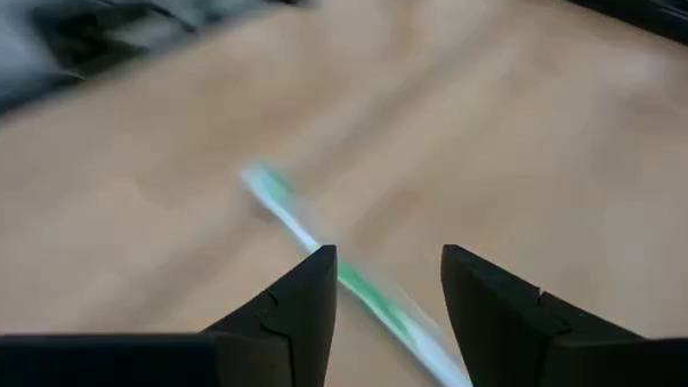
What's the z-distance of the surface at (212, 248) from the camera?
Approximately 0.195 m.

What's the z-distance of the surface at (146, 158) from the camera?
Approximately 0.229 m.

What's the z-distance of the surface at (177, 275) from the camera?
Approximately 0.184 m.

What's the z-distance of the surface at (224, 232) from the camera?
Approximately 0.202 m.

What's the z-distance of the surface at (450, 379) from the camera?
Approximately 0.164 m.

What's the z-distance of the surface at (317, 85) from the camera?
Approximately 0.292 m.

